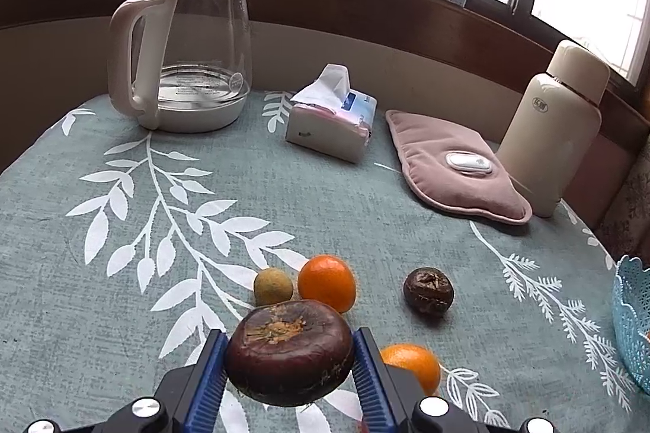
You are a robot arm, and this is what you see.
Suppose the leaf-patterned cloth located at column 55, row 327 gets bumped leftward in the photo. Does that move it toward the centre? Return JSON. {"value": "no"}
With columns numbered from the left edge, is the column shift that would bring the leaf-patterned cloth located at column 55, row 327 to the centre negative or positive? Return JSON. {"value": "positive"}
